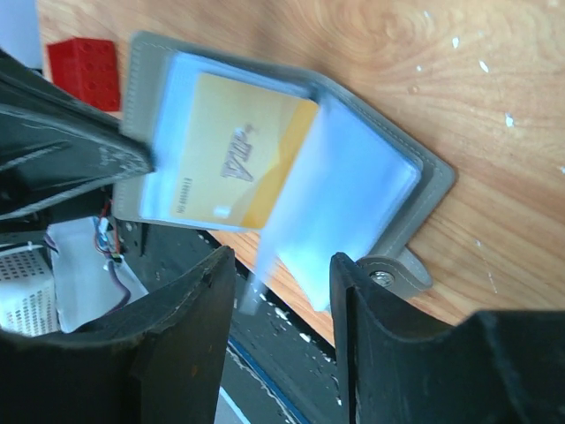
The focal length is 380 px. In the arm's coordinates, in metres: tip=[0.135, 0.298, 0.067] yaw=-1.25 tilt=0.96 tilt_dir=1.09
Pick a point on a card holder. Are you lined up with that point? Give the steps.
Card holder: pixel (392, 264)
Going straight down, the gripper lands at: (343, 233)
Gap right in the picture ~ 0.022 m
Gap up in the picture ~ -0.012 m
Picture right, in the arm's axes = (cos(yaw), sin(yaw)) = (cos(-1.25), sin(-1.25)) = (0.315, -0.949)
Picture up, in the arm's axes = (-sin(yaw), cos(yaw)) = (0.949, 0.315)
Move = gap right * picture right + gap up * picture up = 0.022 * (0.315, -0.949) + (-0.012) * (0.949, 0.315) = (-0.004, -0.025) m
Goal = tip + move = (0.135, 0.298) + (-0.004, -0.025) = (0.131, 0.273) m
Length of the move = sqrt((-0.004)**2 + (-0.025)**2) = 0.025 m
Lined up (within 0.02 m)? 0.025 >= 0.02, so no
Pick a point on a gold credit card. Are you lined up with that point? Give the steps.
Gold credit card: pixel (249, 123)
Going straight down, the gripper lands at: (343, 233)
Gap right in the picture ~ -0.032 m
Gap up in the picture ~ 0.051 m
Picture right, in the arm's axes = (cos(yaw), sin(yaw)) = (cos(-1.25), sin(-1.25)) = (0.315, -0.949)
Picture up, in the arm's axes = (-sin(yaw), cos(yaw)) = (0.949, 0.315)
Move = gap right * picture right + gap up * picture up = -0.032 * (0.315, -0.949) + 0.051 * (0.949, 0.315) = (0.038, 0.046) m
Goal = tip + move = (0.135, 0.298) + (0.038, 0.046) = (0.173, 0.344) m
Length of the move = sqrt(0.038**2 + 0.046**2) = 0.060 m
Lined up (within 0.02 m)? 0.060 >= 0.02, so no
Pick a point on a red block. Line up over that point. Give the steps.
Red block: pixel (80, 56)
Going straight down, the gripper lands at: (343, 233)
Gap right in the picture ~ -0.276 m
Gap up in the picture ~ 0.104 m
Picture right, in the arm's axes = (cos(yaw), sin(yaw)) = (cos(-1.25), sin(-1.25)) = (0.315, -0.949)
Picture up, in the arm's axes = (-sin(yaw), cos(yaw)) = (0.949, 0.315)
Move = gap right * picture right + gap up * picture up = -0.276 * (0.315, -0.949) + 0.104 * (0.949, 0.315) = (0.012, 0.295) m
Goal = tip + move = (0.135, 0.298) + (0.012, 0.295) = (0.147, 0.593) m
Length of the move = sqrt(0.012**2 + 0.295**2) = 0.295 m
Lined up before the move (within 0.02 m)? 0.295 >= 0.02, so no
